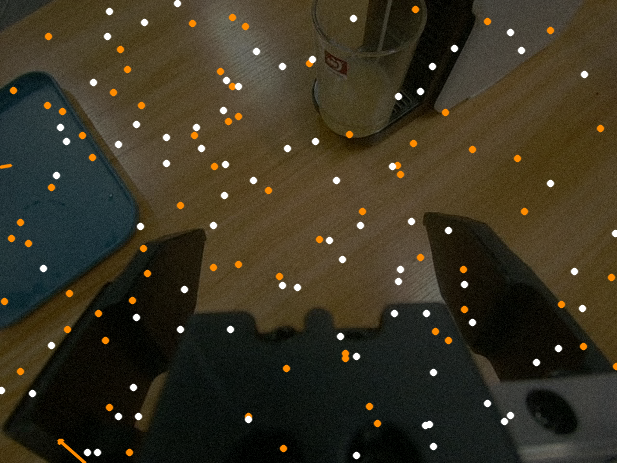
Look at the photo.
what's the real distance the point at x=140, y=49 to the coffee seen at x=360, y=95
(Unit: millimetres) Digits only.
270
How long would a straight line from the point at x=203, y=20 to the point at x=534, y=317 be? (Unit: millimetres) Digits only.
411
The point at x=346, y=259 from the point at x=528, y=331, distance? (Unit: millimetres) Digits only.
180
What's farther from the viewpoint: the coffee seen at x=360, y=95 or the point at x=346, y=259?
point at x=346, y=259
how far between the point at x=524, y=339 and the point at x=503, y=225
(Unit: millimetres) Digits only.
219
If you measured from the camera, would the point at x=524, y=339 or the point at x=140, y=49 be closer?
point at x=524, y=339
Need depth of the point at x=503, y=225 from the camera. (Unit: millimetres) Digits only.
255
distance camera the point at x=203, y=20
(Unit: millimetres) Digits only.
318
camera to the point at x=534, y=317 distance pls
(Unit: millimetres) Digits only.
70
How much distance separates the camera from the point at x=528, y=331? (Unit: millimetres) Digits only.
72
